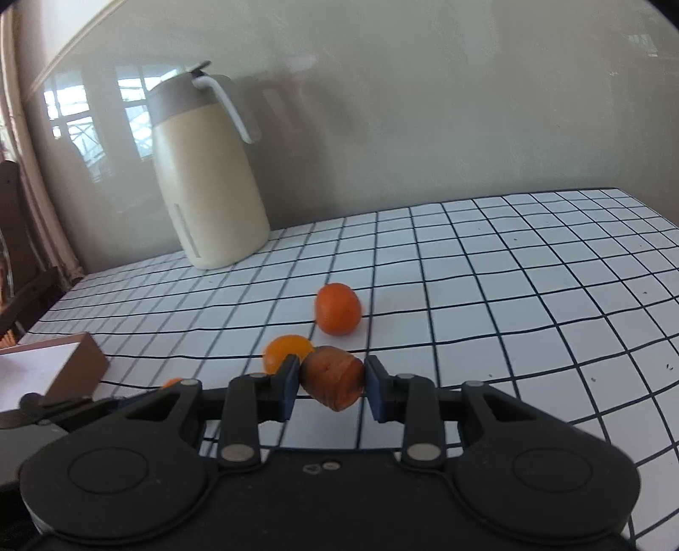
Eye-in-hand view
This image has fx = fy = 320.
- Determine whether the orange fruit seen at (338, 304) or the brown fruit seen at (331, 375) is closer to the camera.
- The brown fruit
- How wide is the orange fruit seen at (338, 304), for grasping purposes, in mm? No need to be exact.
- Around 34 mm
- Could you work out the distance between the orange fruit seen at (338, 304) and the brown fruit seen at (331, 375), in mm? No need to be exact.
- Around 105 mm
